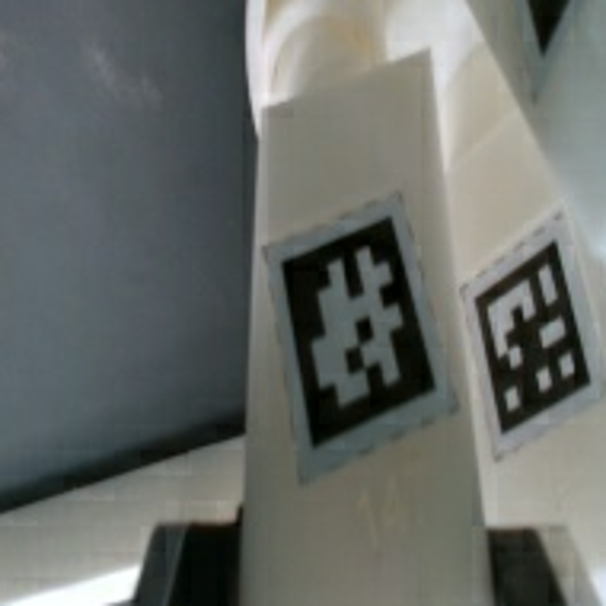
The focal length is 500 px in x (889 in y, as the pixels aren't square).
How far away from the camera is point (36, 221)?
0.192 m

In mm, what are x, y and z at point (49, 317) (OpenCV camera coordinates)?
(-107, 3, 218)

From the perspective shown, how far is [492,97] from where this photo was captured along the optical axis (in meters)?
0.145

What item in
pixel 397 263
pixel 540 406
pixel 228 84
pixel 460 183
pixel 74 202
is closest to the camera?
pixel 397 263

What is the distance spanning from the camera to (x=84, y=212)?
19.0 centimetres

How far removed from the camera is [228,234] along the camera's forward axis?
19.7 cm

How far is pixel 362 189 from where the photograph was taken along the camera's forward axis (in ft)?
0.278

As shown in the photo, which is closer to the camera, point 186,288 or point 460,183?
point 460,183

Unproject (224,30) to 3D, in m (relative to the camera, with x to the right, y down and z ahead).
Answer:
(-0.024, -0.047, 0.156)

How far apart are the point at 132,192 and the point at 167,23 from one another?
45 millimetres

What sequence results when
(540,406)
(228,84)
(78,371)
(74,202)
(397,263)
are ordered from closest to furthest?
1. (397,263)
2. (540,406)
3. (228,84)
4. (74,202)
5. (78,371)

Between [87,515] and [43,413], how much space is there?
4.2cm

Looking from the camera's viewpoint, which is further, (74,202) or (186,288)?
(186,288)

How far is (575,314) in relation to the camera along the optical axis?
0.391 feet

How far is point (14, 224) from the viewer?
0.634ft

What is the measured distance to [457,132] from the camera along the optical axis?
14.9 centimetres

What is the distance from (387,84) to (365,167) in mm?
11

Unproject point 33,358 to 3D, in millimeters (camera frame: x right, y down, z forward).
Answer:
(-120, 14, 231)

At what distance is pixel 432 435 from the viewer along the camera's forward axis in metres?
0.074

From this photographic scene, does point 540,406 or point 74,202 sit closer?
point 540,406

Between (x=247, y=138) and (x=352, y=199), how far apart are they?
0.098 metres

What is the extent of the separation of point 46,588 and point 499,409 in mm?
239

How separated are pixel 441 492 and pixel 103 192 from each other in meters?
0.151
